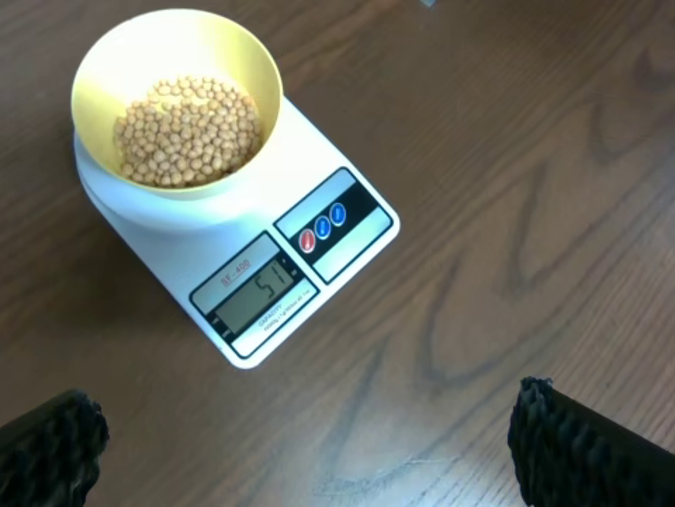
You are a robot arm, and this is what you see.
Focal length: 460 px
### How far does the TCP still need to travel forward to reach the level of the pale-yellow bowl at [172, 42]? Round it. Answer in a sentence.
To be level with the pale-yellow bowl at [172, 42], the gripper must still advance 25 centimeters.

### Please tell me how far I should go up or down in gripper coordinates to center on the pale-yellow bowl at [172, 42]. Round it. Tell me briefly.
It's 7 centimeters up.

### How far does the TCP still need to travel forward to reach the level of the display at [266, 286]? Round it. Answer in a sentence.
To be level with the display at [266, 286], the gripper must still advance 19 centimeters.

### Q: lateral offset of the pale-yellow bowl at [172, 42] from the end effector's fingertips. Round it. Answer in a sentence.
To be in line with the pale-yellow bowl at [172, 42], the fingertips should slide 9 centimeters to the left.

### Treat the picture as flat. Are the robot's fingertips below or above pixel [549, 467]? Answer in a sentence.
The robot's fingertips appear above pixel [549, 467] in the picture.

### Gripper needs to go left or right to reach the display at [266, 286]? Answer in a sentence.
Relative to the end effector, the display at [266, 286] falls on the left.

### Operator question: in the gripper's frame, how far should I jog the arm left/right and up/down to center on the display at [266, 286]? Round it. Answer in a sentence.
Move the gripper 3 centimeters to the left and 8 centimeters down.

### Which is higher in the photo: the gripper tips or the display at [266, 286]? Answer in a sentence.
The display at [266, 286] is higher in the photo.

